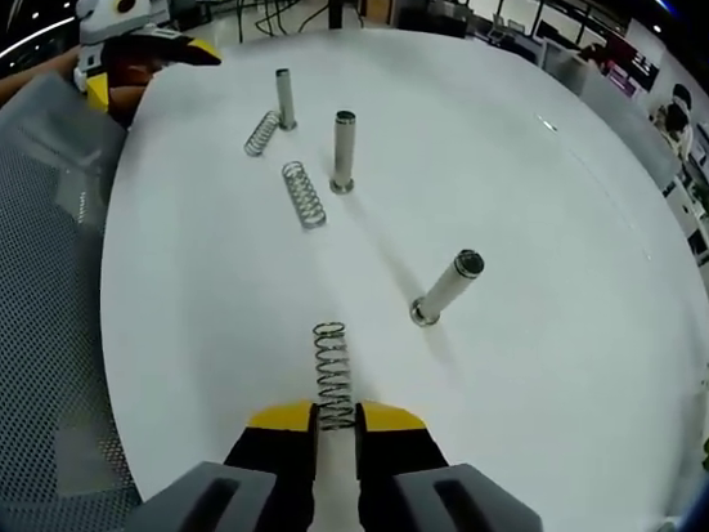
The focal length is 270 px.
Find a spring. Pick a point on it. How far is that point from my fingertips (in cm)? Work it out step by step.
Where the fingertips would meet: at (334, 412), depth ≈ 12.5 cm
Spring: at (335, 402), depth ≈ 12.1 cm
Forward = object depth - fingertip depth = 12.1 - 12.5 = -0.4 cm
Right of the fingertips ≈ 0.0 cm
Down from the fingertips ≈ -0.7 cm
Straight-line distance = √(forward² + right² + down²) = √((-0.4)² + 0.0² + (-0.7)²) = 0.8 cm
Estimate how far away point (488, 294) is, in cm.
14.4
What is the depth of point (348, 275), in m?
0.150
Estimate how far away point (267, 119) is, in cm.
21.1
